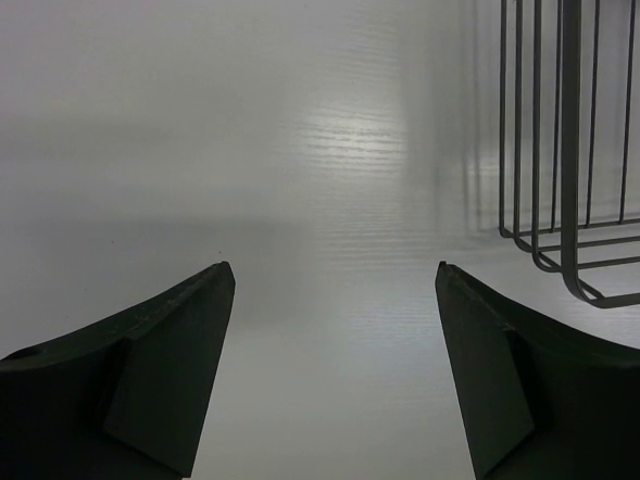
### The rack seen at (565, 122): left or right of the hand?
For the rack seen at (565, 122), it's right.

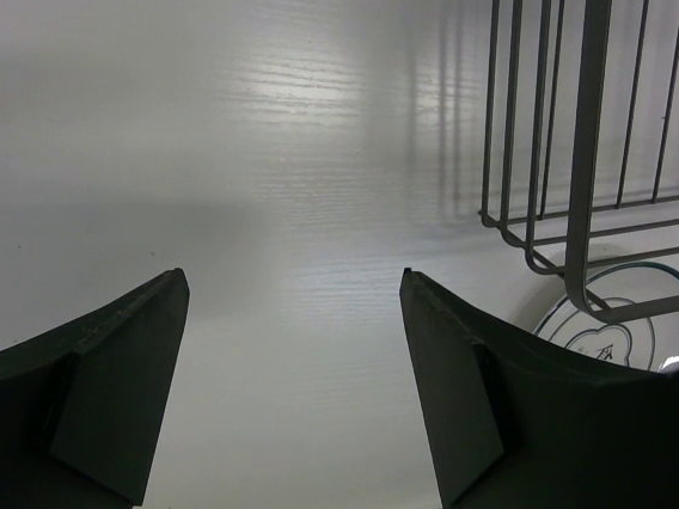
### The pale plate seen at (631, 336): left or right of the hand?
For the pale plate seen at (631, 336), it's right.

